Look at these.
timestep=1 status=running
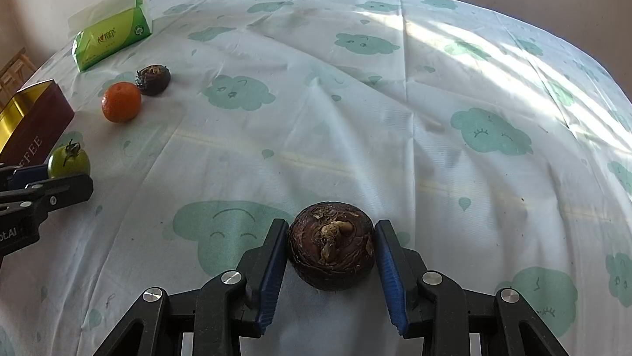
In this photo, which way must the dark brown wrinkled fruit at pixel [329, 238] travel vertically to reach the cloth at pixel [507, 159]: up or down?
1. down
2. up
2
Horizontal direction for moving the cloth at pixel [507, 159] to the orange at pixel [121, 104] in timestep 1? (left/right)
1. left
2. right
1
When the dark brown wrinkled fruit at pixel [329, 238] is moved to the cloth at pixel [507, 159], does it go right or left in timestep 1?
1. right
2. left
1
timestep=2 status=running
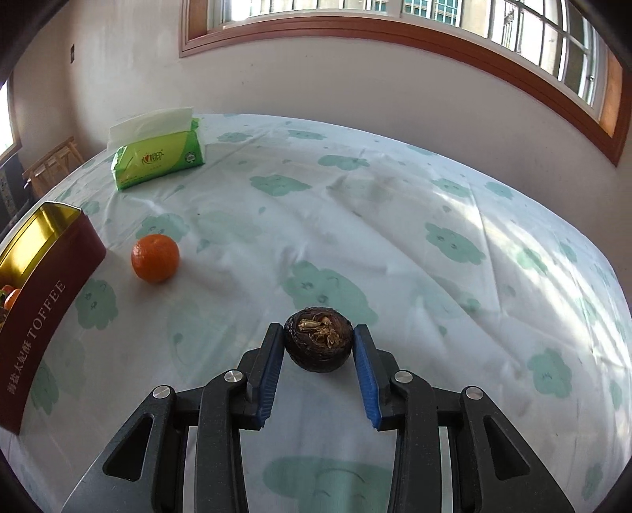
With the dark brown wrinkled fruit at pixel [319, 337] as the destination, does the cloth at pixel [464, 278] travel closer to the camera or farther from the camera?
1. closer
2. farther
1
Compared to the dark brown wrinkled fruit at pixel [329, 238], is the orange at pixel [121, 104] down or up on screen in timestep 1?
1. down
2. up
2
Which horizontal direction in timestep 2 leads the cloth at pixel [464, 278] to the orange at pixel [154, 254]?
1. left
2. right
1
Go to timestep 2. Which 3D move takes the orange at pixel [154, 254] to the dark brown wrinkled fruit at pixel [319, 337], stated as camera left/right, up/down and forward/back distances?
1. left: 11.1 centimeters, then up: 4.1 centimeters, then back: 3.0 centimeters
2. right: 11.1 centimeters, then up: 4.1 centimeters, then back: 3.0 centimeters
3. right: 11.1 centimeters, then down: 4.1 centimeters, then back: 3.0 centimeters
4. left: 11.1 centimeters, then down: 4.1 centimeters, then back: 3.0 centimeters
3
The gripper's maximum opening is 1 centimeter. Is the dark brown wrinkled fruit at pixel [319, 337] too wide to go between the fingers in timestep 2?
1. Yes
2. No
1
